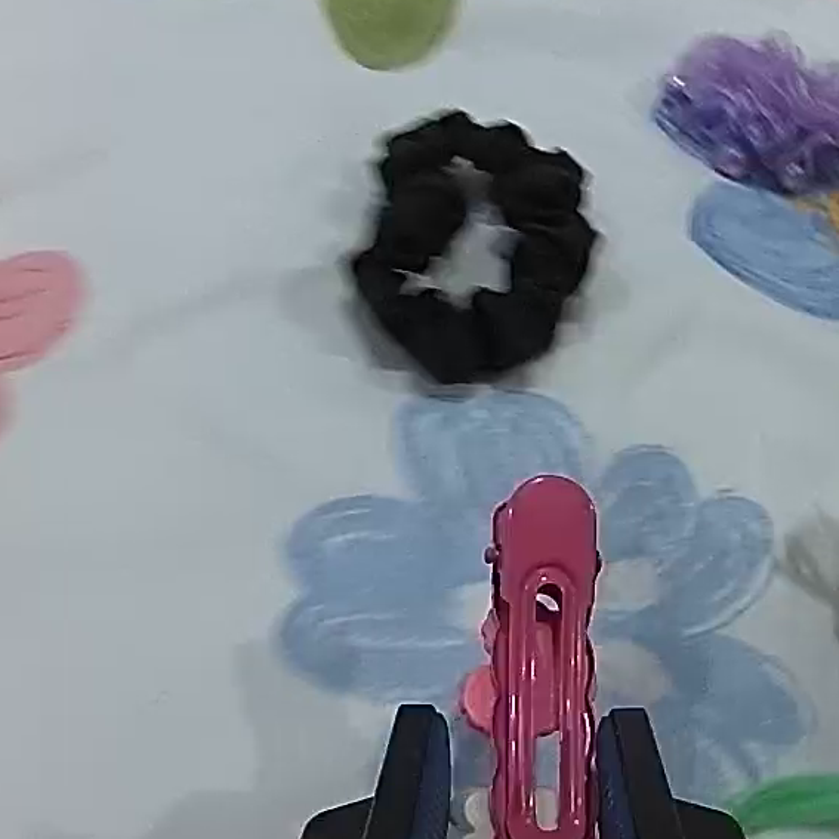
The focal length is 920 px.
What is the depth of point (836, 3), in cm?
42.0
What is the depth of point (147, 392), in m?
0.19
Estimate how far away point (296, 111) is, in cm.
24.7
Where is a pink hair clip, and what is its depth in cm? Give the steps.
Pixel: (543, 687)
Edge pixels: (467, 682), (595, 683)
Size in pixels = √((595 - 467)² + (683 - 682)²) = 128 px
Real size ≈ 1.8 cm
Depth = focal length × real size / size in pixels = 920 × 1.8 / 128 = 12.9 cm
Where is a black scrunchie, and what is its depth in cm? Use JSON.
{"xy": [477, 265], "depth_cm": 21.5}
